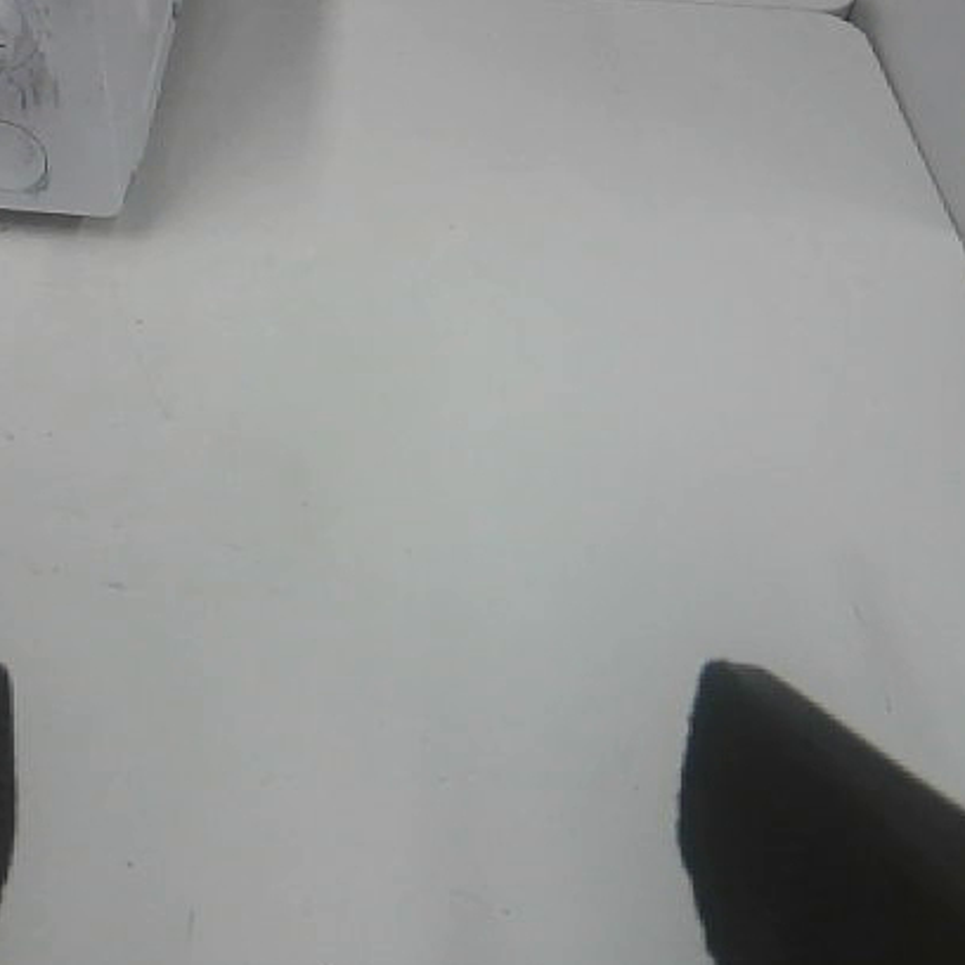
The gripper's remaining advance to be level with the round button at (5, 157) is 40.5 cm.
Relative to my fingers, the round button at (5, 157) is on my left.
